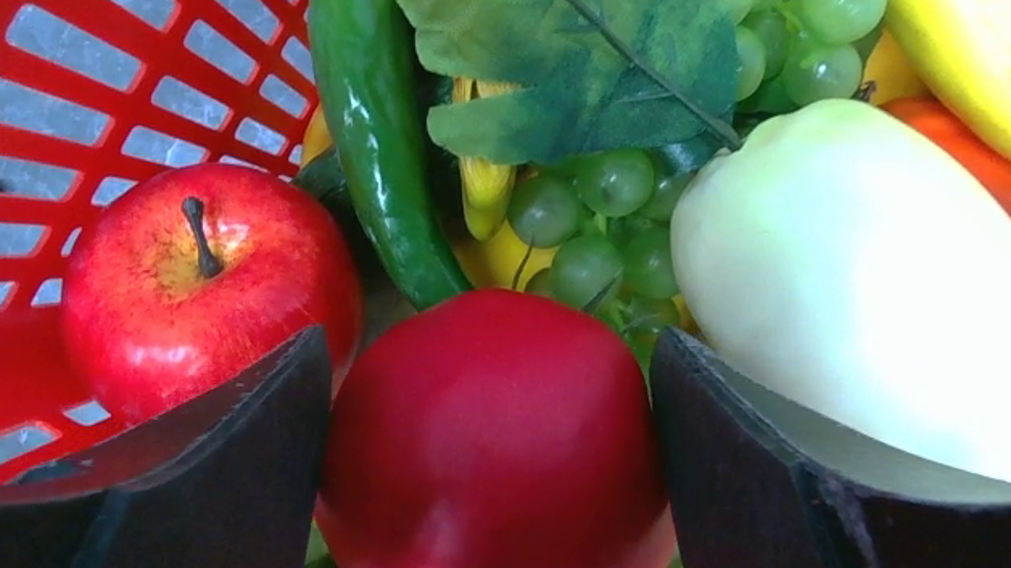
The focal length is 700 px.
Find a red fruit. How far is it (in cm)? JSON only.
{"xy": [491, 509], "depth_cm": 11.0}
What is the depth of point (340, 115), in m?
0.179
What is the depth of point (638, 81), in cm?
14.2
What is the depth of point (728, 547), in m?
0.095
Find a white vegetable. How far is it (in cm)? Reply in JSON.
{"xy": [876, 295], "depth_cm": 12.9}
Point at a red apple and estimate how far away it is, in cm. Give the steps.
Location: (211, 267)
Opposite edges: (62, 315), (351, 257)
Apparent size = √((351 - 62)² + (315 - 257)²) = 295 px
Physical size ≈ 7.0 cm
Distance = focal length · physical size / apparent size = 700 · 7.0 / 295 = 16.6 cm
